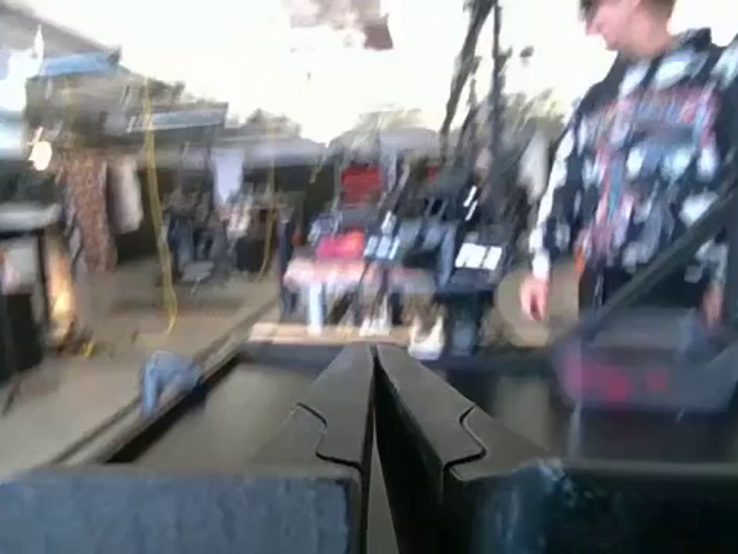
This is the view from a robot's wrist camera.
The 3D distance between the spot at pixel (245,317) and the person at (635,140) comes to 3365 millimetres.
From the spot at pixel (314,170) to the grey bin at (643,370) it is 3745 millimetres.
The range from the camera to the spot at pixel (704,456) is 497 millimetres.
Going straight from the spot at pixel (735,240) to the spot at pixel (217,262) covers 4197 millimetres.
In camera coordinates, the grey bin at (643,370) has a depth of 589 millimetres.
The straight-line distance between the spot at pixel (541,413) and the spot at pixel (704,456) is 156 millimetres.
